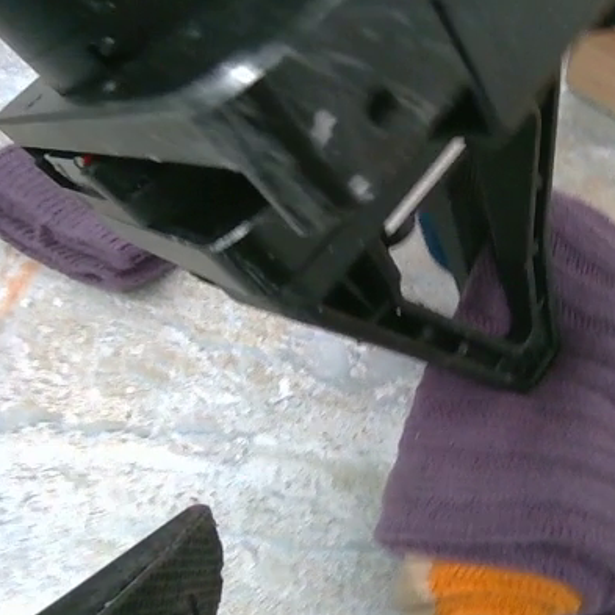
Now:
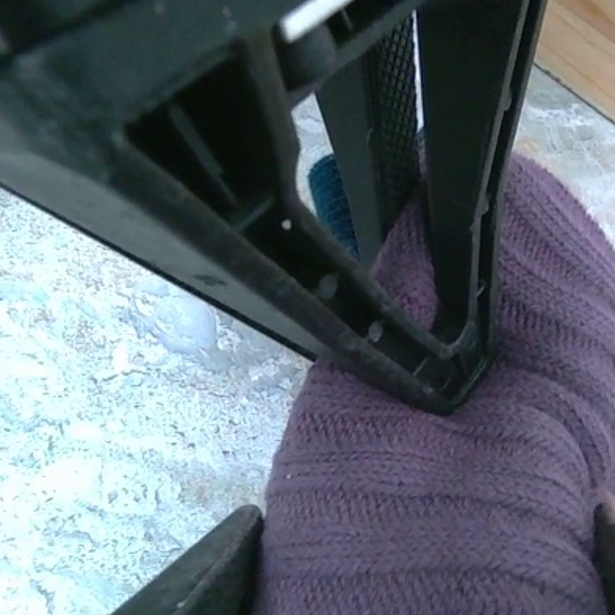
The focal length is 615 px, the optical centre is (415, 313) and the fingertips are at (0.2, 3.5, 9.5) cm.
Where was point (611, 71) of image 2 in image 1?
out of view
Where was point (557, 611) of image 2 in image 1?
[595, 530]
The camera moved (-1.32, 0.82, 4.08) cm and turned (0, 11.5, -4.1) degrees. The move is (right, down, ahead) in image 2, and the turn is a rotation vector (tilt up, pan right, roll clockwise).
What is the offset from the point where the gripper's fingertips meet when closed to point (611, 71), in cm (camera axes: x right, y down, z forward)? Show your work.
In image 1: out of view, so can't triangulate
Depth ~ 19.3 cm
Right of the camera = (x - centre x) * depth / focal length = (611 - 415) * 19.3 / 615 = 6.2 cm
Down from the camera = (y - centre y) * depth / focal length = (71 - 313) * 19.3 / 615 = -7.6 cm
Offset = (right, down, depth) - fingertips = (6.2, -7.6, 19.3) - (0.2, 3.5, 9.5) = (6.0, -11.1, 9.8) cm
Between the fingers? no
